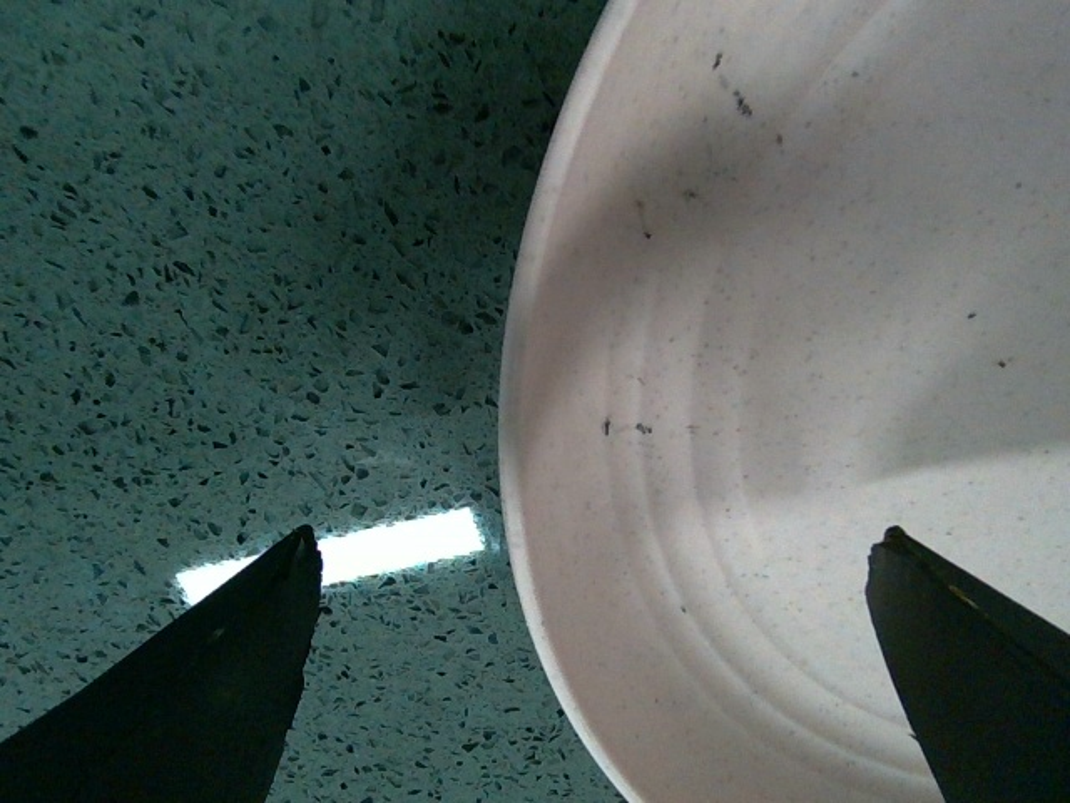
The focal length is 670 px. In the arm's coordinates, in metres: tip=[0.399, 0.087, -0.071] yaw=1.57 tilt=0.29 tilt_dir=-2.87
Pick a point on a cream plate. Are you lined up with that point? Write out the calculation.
Cream plate: pixel (789, 335)
Spot straight below the gripper: (592, 541)
Gap right in the image ≈ 0.032 m
Gap up in the image ≈ 0.031 m
Image right, in the arm's axes = (cos(yaw), sin(yaw)) = (cos(1.57), sin(1.57)) = (0.001, 1.000)
Image up, in the arm's axes = (-sin(yaw), cos(yaw)) = (-1.000, 0.001)
Move = gap right × image right + gap up × image up = 0.032 × (0.001, 1.000) + 0.031 × (-1.000, 0.001) = (-0.031, 0.032) m
New position = tip + move = (0.399, 0.087) + (-0.031, 0.032) = (0.368, 0.119) m
Length of the move = √((-0.031)² + 0.032²) = 0.045 m
Lined up (within 0.02 m)? 0.045 ≥ 0.02, so no
